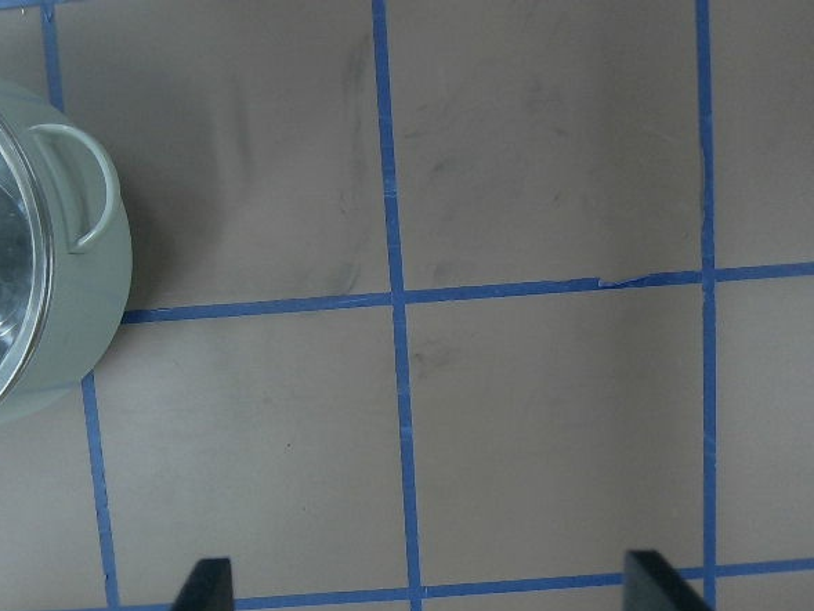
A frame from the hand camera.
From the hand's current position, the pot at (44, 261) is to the left.
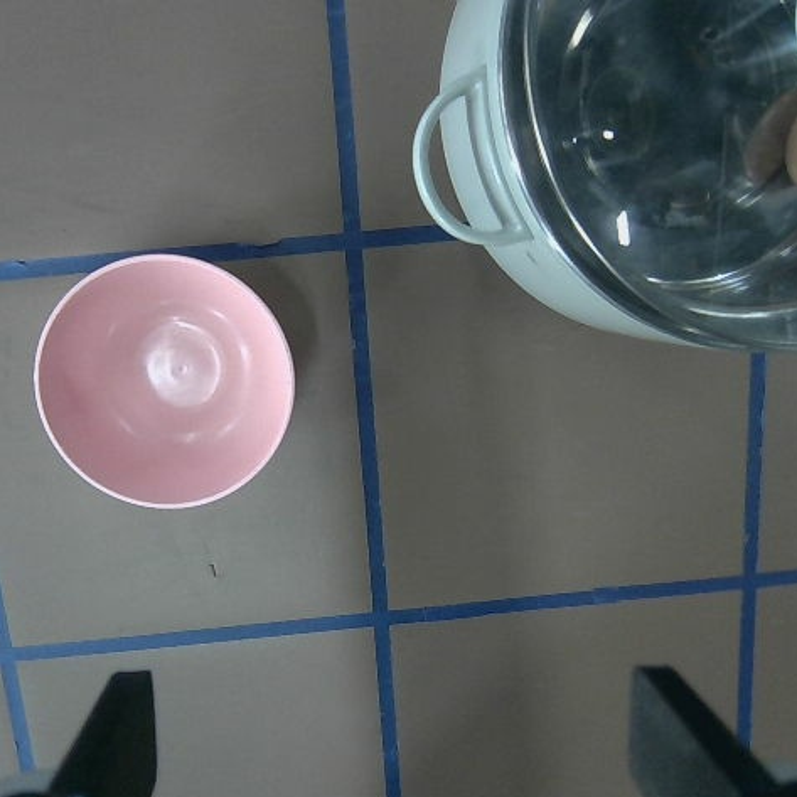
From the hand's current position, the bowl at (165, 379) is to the left.
